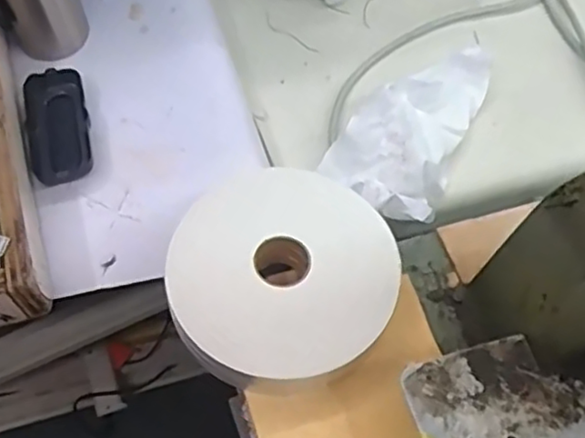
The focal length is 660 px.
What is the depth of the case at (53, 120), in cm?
57.5
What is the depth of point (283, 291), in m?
0.464
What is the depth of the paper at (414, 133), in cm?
62.4
